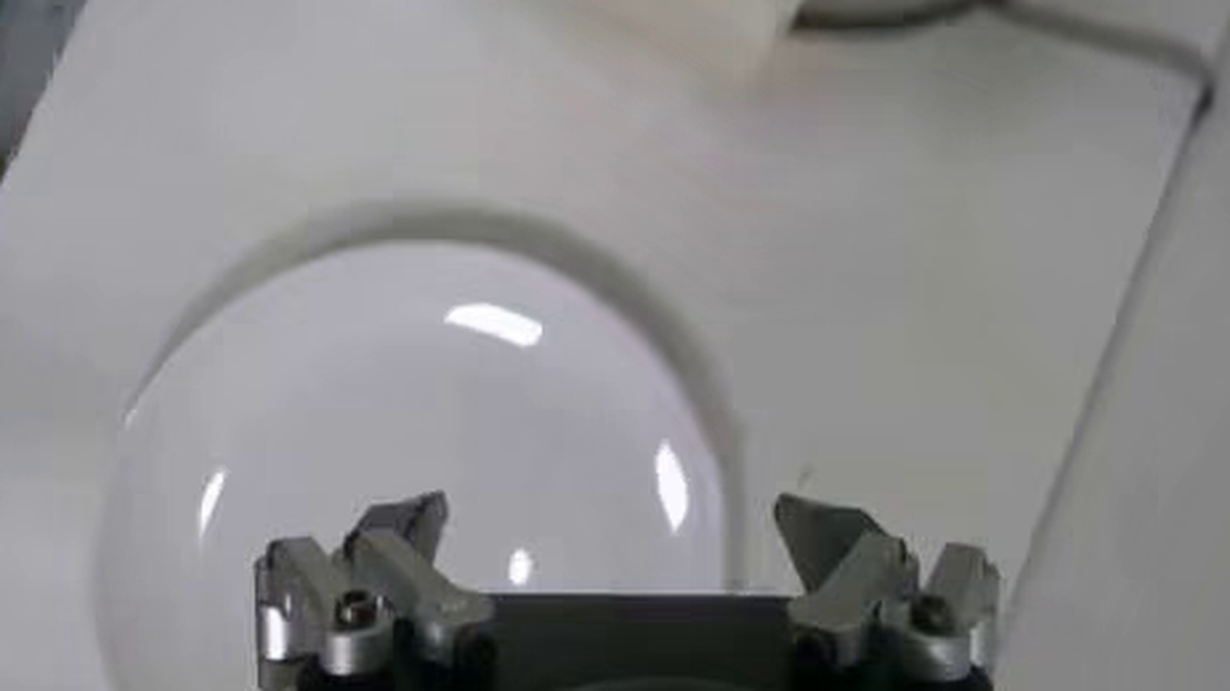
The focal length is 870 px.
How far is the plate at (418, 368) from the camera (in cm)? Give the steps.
Real size ~ 29.8 cm
Edge pixels: (97, 614), (661, 359)
Apparent size = sqrt((661 - 97)**2 + (614 - 359)**2) = 619 px
Distance = focal length * real size / apparent size = 870 * 29.8 / 619 = 41.9 cm
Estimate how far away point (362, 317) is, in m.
0.44
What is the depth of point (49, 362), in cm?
43.1
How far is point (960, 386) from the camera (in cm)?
50.4
